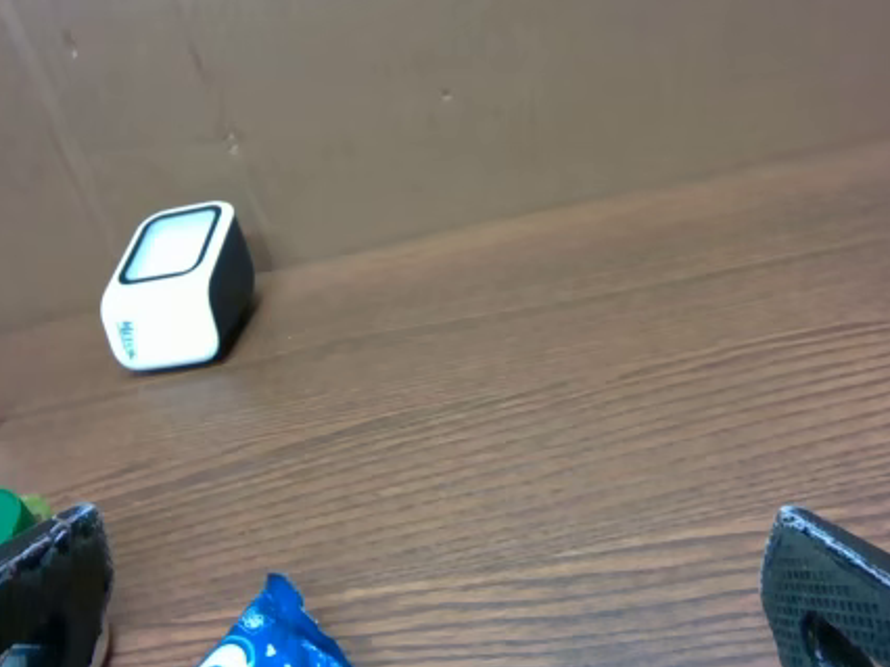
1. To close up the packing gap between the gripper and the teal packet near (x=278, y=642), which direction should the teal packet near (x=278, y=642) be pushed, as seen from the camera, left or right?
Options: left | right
right
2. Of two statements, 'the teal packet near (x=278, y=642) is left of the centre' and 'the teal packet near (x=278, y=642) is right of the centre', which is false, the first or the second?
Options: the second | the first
the second
